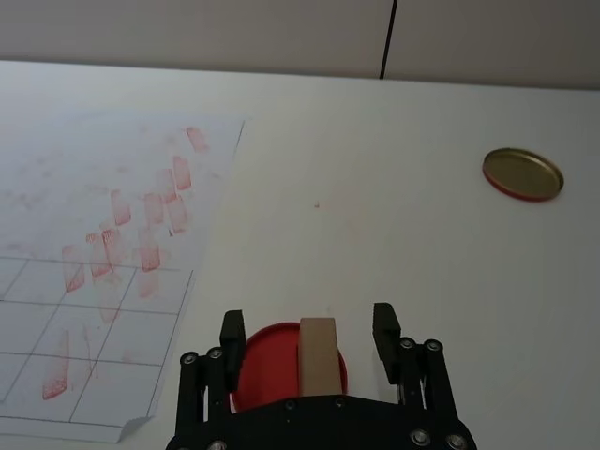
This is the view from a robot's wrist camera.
**Is the point at (259, 236) further away from the camera than the point at (246, 77)? Yes or no?**
no

**Please tell me the depth of the gold round lid seen at (522, 172) as seen from the camera. Answer in a sentence.**
The camera depth at the gold round lid seen at (522, 172) is 315 mm.

**Is it the case that the point at (98, 294) lies farther from the camera than the point at (270, 156)? Yes or no?**
no

